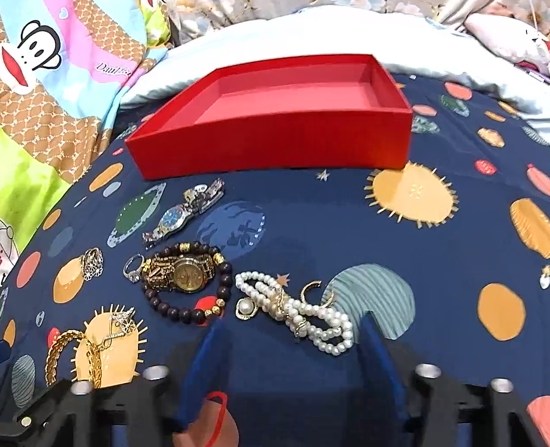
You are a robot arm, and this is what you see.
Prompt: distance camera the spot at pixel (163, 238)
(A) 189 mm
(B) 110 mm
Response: (A)

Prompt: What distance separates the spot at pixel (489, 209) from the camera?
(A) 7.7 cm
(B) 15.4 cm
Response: (B)

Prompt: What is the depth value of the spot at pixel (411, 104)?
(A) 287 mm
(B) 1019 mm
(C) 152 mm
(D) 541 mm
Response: (A)

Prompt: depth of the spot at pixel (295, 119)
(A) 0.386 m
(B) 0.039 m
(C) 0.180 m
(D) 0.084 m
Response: (C)

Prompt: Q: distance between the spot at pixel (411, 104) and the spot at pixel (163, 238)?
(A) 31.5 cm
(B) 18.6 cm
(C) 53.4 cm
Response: (A)

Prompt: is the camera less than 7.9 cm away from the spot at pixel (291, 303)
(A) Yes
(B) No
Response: (B)

